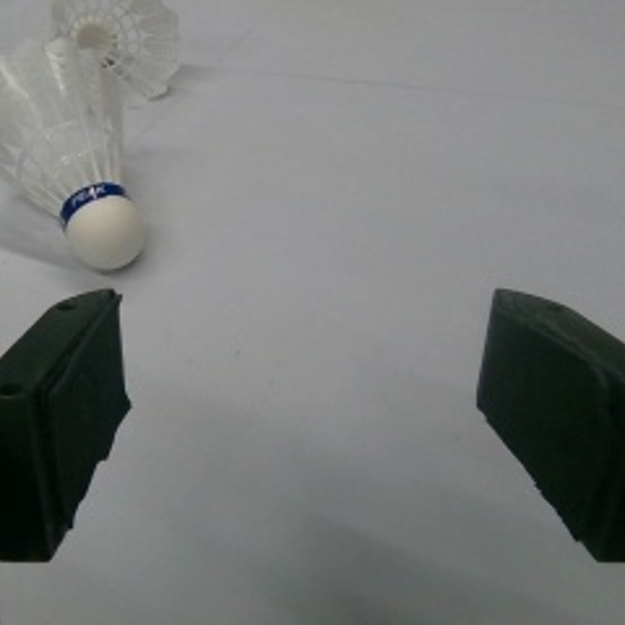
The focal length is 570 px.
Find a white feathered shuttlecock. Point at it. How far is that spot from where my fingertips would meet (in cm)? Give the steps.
Where the fingertips would meet: pixel (301, 345), depth ≈ 11.2 cm
White feathered shuttlecock: pixel (40, 115), depth ≈ 19.1 cm
Ahead = object depth − fingertip depth = 19.1 − 11.2 = 7.9 cm
Right of the fingertips ≈ -8.2 cm
Down from the fingertips ≈ -7.3 cm
Distance = √(ahead² + right² + down²) = √(7.9² + (-8.2)² + (-7.3)²) = 13.5 cm
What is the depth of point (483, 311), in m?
0.168
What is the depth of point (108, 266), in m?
0.190
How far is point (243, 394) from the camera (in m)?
0.155
